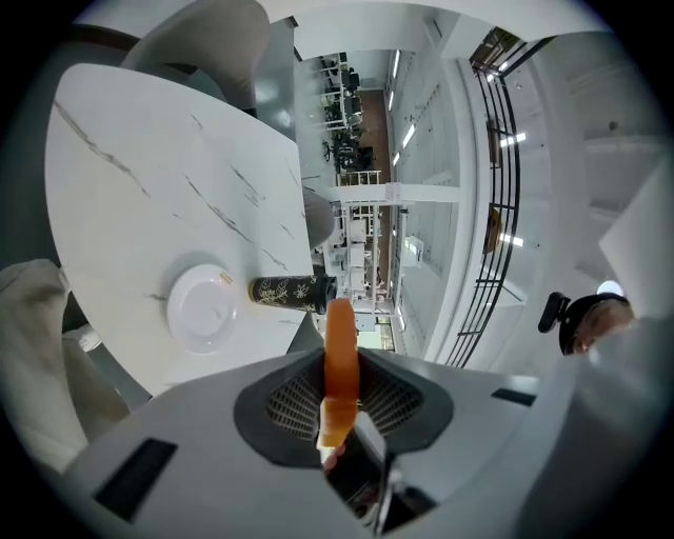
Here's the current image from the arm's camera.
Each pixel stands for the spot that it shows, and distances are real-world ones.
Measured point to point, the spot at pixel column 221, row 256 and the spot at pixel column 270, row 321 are 23.4 cm apart.
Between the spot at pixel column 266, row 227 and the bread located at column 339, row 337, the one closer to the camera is the bread located at column 339, row 337.
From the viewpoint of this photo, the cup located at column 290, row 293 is 31.0 cm away.
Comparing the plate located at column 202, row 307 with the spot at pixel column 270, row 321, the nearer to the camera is the plate located at column 202, row 307.
